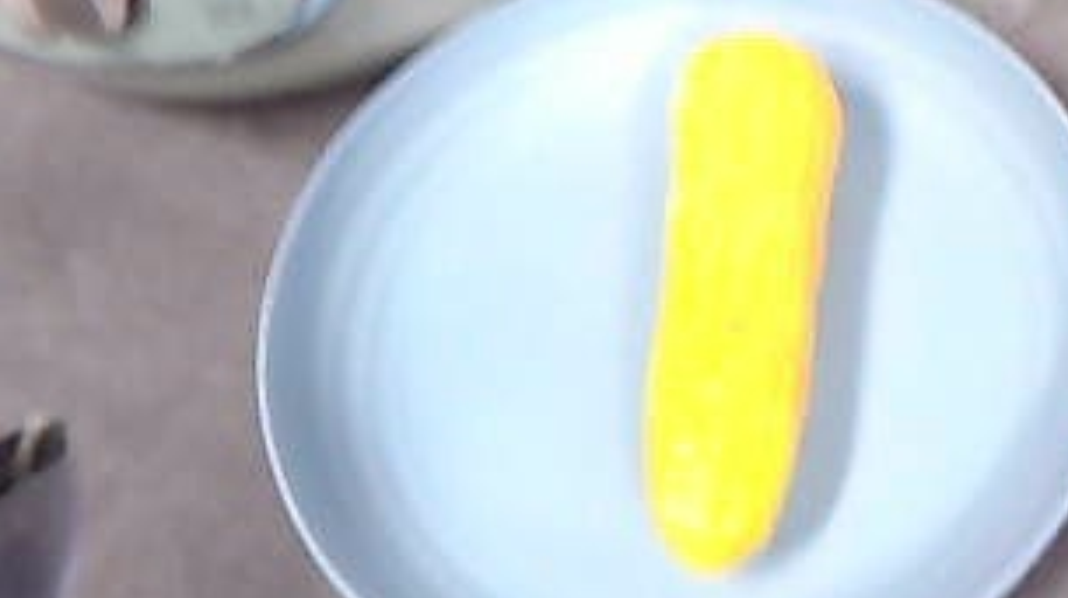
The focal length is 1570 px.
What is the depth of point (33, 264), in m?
0.431
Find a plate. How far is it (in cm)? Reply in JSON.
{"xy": [484, 372], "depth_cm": 38.0}
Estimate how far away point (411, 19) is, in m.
0.407
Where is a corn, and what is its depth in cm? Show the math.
Position in the image: (740, 292)
Edge pixels: (715, 576), (764, 32)
Size in the image = √((764 - 715)² + (576 - 32)²) = 546 px
Actual size ≈ 12.8 cm
Distance = focal length × actual size / size in the image = 1570 × 12.8 / 546 = 36.8 cm
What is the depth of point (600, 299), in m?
0.386
